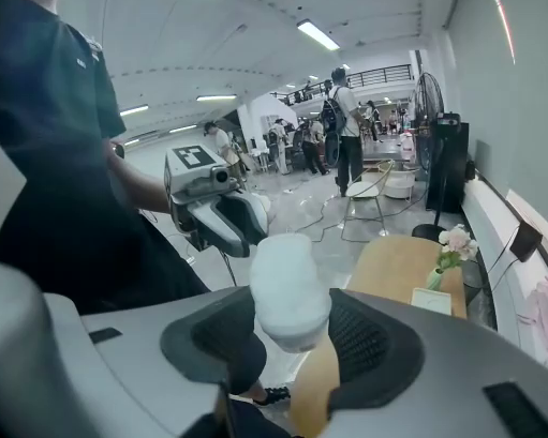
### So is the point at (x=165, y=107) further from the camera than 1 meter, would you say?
yes

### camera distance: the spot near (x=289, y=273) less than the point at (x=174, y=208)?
yes

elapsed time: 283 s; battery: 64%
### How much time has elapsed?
The elapsed time is 283 s.

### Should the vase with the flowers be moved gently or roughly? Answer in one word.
Gently

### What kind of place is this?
A large, busy indoor hall

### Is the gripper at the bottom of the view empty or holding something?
It is holding a soft-looking white object between its jaws.

